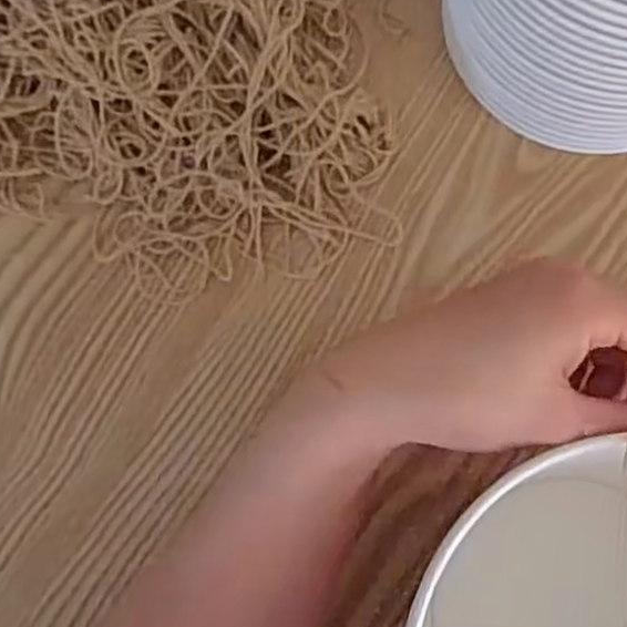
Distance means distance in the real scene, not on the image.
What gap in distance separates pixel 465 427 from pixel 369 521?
0.156 metres

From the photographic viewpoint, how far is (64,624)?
41.6cm

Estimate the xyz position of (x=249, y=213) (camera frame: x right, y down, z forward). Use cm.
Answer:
(-3.2, -5.2, 42.6)

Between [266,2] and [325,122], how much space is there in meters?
0.064

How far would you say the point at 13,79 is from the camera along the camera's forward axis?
427mm

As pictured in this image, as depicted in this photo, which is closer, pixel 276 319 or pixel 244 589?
pixel 244 589

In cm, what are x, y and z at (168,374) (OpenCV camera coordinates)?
(-7.4, 3.1, 43.0)

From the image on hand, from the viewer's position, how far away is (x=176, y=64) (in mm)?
410

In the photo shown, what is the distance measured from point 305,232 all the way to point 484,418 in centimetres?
18.4

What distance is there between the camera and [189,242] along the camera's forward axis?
42.8cm

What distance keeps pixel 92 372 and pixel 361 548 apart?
0.164 meters

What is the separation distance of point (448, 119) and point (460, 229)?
6.2 centimetres

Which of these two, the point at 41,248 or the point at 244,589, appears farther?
the point at 41,248

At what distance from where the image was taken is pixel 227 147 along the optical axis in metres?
0.418

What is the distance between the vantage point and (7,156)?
442 mm

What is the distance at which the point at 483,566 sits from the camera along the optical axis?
38.8 cm

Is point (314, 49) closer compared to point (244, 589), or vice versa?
point (244, 589)

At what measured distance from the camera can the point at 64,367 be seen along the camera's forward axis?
17.13 inches

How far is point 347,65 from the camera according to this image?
17.17 inches

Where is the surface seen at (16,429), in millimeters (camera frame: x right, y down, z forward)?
(-151, 59, 433)

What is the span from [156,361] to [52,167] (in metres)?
0.117
